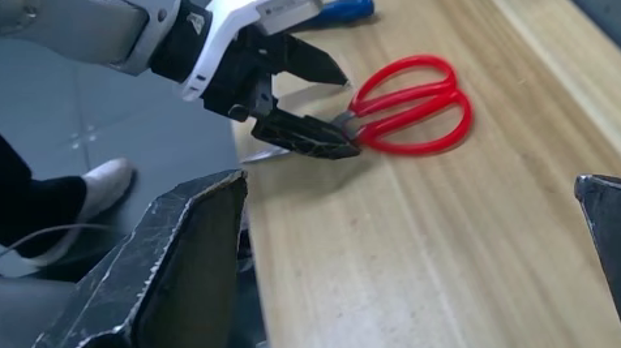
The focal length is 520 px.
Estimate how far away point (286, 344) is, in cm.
26.0
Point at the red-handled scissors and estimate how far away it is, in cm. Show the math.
Position in the image: (442, 94)
Opposite edges: (353, 139), (458, 87)
Size in pixels = sqrt((458 - 353)^2 + (139 - 87)^2) = 117 px
Physical size ≈ 8.1 cm
Depth = focal length * physical size / size in pixels = 520 * 8.1 / 117 = 36.0 cm
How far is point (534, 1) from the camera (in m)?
0.41
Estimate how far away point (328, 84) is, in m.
0.38
